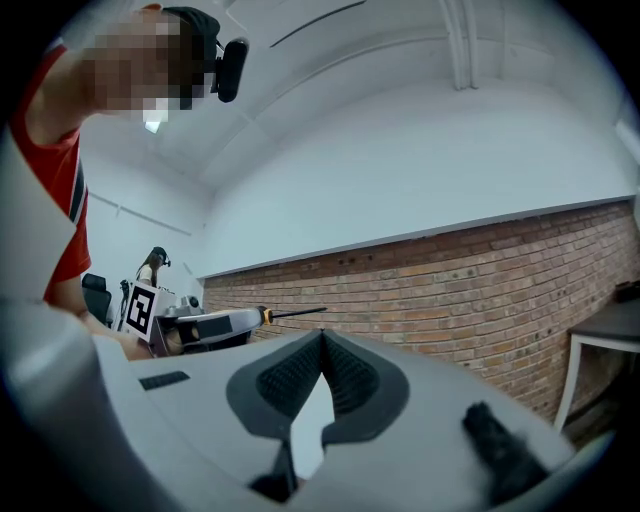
Please report how much more distance separates the camera from the point at 216,198 than from the point at 247,240. Give it in centimetres. No need to be exact. 102 cm
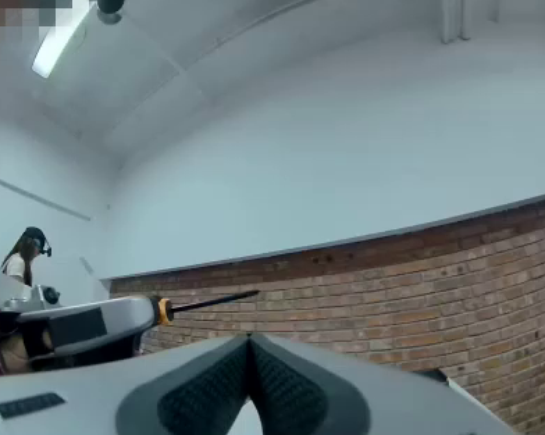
Please report how much more distance separates the camera from the point at 93,171 than from the point at 388,104. Give it in centimetres. No need to be exact. 103 cm
